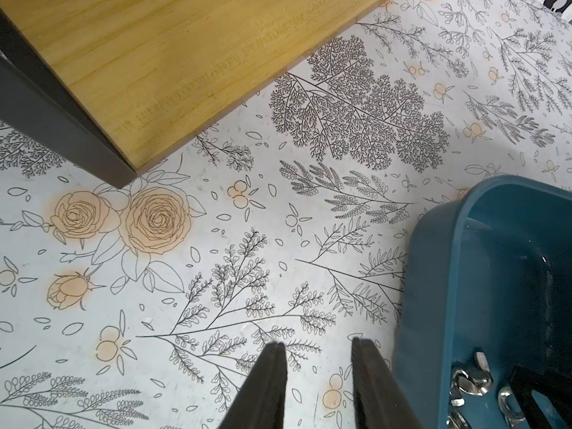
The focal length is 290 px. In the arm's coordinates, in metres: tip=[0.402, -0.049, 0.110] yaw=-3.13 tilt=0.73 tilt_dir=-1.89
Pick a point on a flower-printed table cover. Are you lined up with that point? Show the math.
Flower-printed table cover: pixel (95, 306)
Where the gripper would land, going straight down: (271, 304)
Error right in the picture ~ -0.099 m
Error up in the picture ~ 0.003 m
Picture right, in the arm's axes = (cos(yaw), sin(yaw)) = (cos(-3.13), sin(-3.13)) = (-1.000, -0.012)
Picture up, in the arm's axes = (-sin(yaw), cos(yaw)) = (0.012, -1.000)
Move = error right * picture right + error up * picture up = -0.099 * (-1.000, -0.012) + 0.003 * (0.012, -1.000) = (0.099, -0.002) m
Goal = tip + move = (0.402, -0.049) + (0.099, -0.002) = (0.501, -0.051) m
Distance to move = sqrt(0.099**2 + (-0.002)**2) = 0.099 m
Lined up (within 0.02 m)? 0.099 >= 0.02, so no
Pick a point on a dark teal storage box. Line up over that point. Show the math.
Dark teal storage box: pixel (528, 281)
Where the gripper would land, going straight down: (271, 304)
Error right in the picture ~ 0.217 m
Error up in the picture ~ 0.009 m
Picture right, in the arm's axes = (cos(yaw), sin(yaw)) = (cos(-3.13), sin(-3.13)) = (-1.000, -0.012)
Picture up, in the arm's axes = (-sin(yaw), cos(yaw)) = (0.012, -1.000)
Move = error right * picture right + error up * picture up = 0.217 * (-1.000, -0.012) + 0.009 * (0.012, -1.000) = (-0.217, -0.012) m
Goal = tip + move = (0.402, -0.049) + (-0.217, -0.012) = (0.185, -0.061) m
Distance to move = sqrt((-0.217)**2 + (-0.012)**2) = 0.217 m
Lined up before the move (within 0.02 m)? 0.217 >= 0.02, so no
